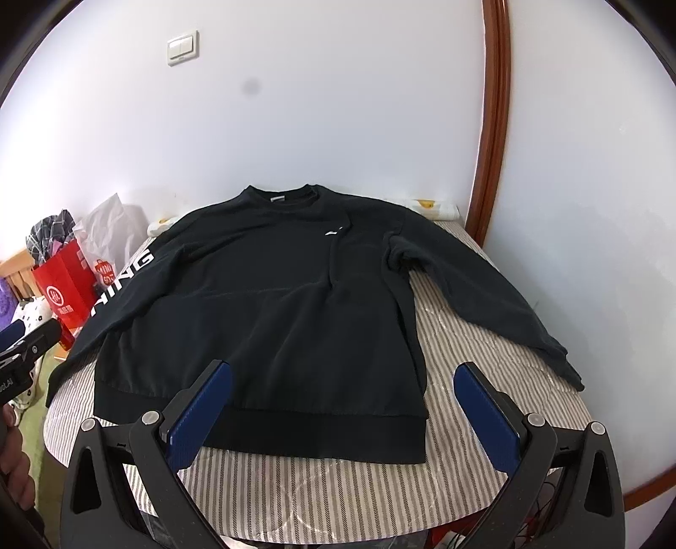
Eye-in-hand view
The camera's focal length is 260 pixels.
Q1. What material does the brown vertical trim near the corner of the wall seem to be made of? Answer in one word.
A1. Wood

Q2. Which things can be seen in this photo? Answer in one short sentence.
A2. A dark long-sleeved top on a striped covering, a wall switch, some bags, brown trim on the wall, part of a hand and gripper jaws are in view.

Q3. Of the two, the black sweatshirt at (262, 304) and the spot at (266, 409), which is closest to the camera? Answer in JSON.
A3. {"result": "spot at (266, 409)"}

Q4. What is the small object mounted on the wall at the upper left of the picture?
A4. It is a white light switch.

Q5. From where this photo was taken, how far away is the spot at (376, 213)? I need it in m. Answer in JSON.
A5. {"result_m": 0.624}

